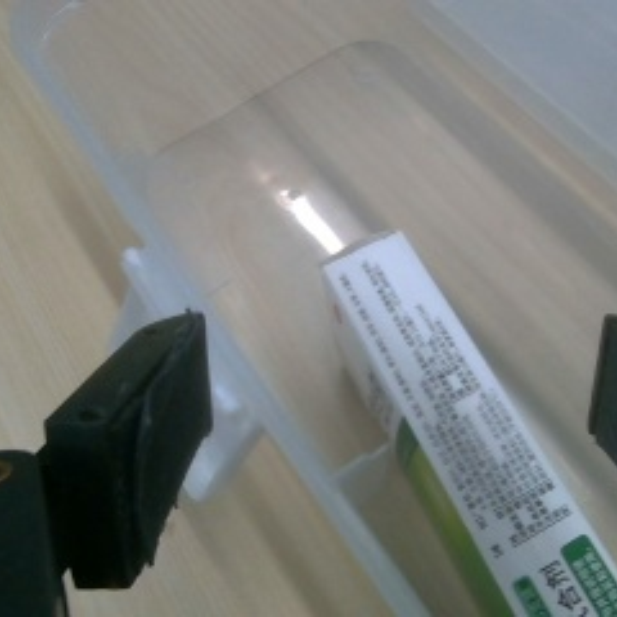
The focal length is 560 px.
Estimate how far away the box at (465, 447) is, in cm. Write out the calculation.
True size: about 3.3 cm
Endpoints: (415, 479), (517, 416)
Apparent size = sqrt((517 - 415)^2 + (479 - 416)^2) = 120 px
Depth = focal length * true size / apparent size = 560 * 3.3 / 120 = 15.4 cm
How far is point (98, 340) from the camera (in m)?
0.262
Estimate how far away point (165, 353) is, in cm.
8.4
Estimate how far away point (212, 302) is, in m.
0.267
